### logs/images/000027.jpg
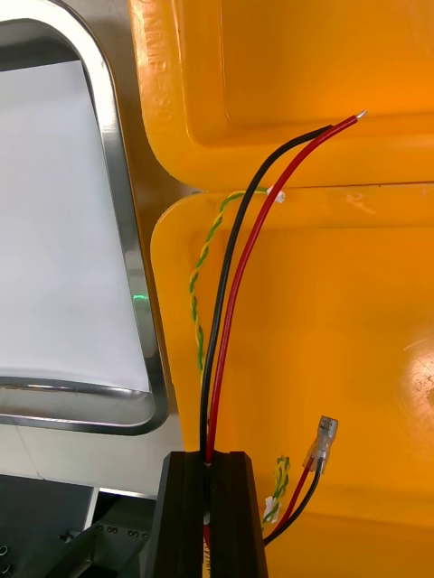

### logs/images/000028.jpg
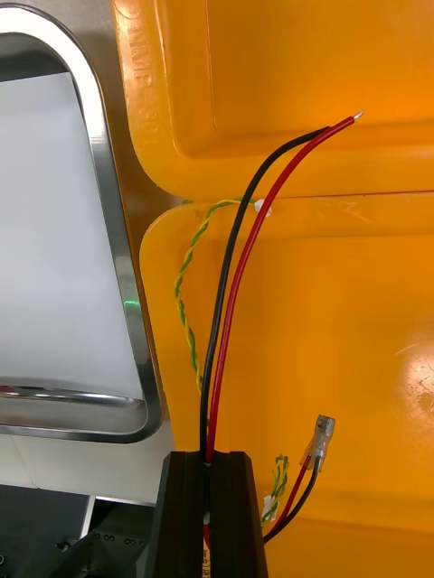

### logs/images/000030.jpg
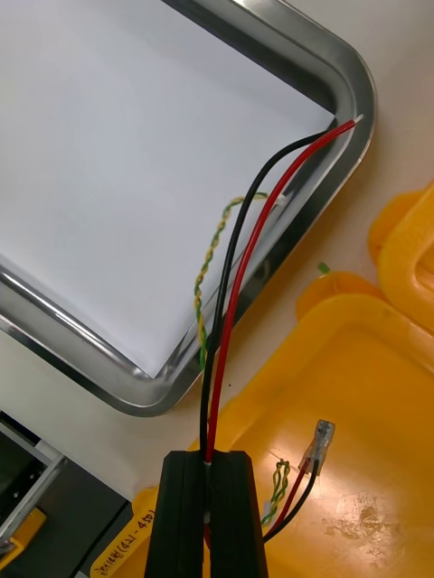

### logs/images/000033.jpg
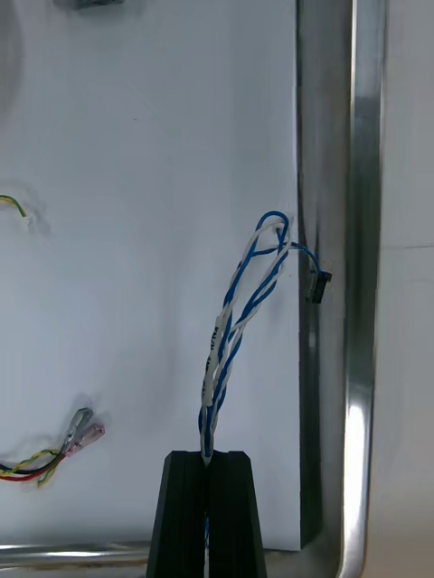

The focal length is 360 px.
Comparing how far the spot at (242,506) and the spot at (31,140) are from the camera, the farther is the spot at (31,140).
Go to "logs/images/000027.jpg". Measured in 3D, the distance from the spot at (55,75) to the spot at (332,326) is 208 mm.
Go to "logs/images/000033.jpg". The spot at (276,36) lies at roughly 134 mm from the camera.
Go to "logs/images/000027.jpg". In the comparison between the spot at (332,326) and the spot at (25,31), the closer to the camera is the spot at (25,31).
